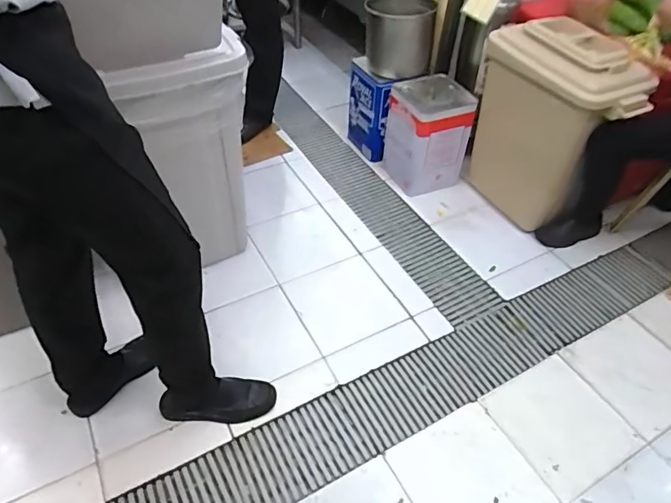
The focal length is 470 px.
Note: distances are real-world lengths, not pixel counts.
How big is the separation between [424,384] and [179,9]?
1120 millimetres

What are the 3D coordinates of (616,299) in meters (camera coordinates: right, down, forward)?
(0.853, 0.147, 1.440)

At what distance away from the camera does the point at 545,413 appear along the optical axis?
1218 mm

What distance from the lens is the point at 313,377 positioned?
129.9 cm

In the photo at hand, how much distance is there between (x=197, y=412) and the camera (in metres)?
1.173

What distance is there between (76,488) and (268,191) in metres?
1.178

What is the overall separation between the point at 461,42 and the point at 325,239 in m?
0.802

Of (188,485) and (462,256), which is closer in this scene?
(188,485)

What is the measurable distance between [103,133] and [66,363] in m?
0.647

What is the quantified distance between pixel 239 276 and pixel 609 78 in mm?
1184

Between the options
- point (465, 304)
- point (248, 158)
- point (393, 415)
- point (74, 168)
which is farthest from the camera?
point (248, 158)

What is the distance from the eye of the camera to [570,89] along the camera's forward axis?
1.245 metres

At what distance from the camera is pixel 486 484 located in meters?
1.103

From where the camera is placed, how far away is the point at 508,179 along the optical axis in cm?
173.0

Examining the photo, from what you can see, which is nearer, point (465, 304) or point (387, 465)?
point (387, 465)

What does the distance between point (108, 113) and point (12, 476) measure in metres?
0.940

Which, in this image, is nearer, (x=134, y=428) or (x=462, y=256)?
(x=134, y=428)

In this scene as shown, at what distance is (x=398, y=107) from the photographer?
1621mm

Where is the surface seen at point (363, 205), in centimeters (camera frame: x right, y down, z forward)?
(10.8, -17.9, 182.6)

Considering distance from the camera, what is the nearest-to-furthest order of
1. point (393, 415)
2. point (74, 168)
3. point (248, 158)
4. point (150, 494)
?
point (74, 168) → point (150, 494) → point (393, 415) → point (248, 158)

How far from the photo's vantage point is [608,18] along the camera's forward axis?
1.367 m

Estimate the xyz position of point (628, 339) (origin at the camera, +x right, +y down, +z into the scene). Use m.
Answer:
(0.837, 0.251, 1.352)

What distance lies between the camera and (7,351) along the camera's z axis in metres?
1.312
